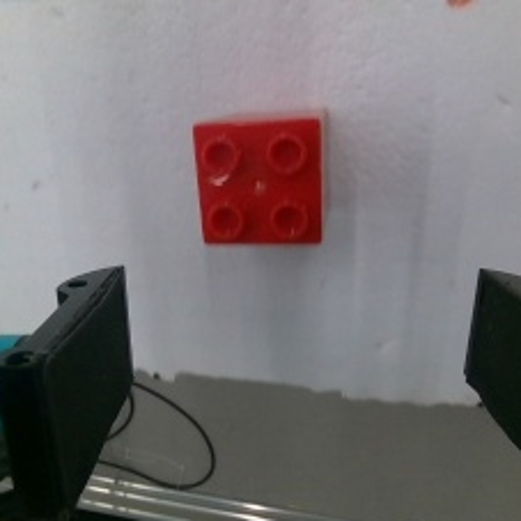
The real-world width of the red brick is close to 3.1 cm.
